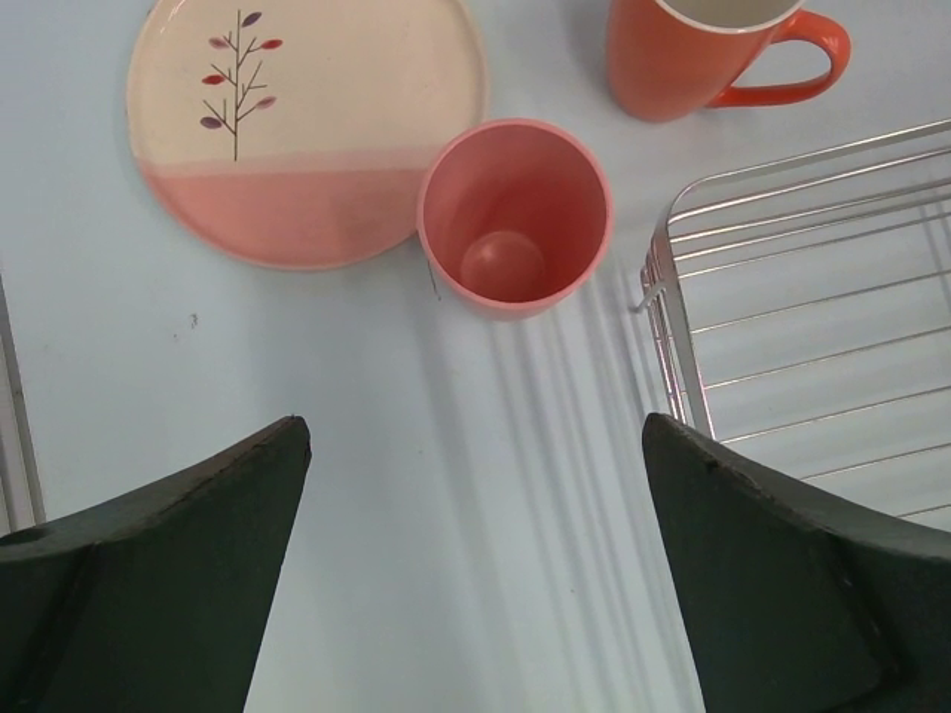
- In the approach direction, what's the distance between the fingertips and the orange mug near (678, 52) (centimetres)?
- 19 cm
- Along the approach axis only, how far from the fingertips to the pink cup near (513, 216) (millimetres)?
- 179 mm
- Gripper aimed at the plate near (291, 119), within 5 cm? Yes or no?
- No
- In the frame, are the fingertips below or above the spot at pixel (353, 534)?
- Above
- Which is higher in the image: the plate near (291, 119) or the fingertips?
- The plate near (291, 119)
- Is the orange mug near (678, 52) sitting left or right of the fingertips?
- Right
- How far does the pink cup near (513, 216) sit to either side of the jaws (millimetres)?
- Right 20 mm
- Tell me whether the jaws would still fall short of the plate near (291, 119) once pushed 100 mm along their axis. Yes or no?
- Yes
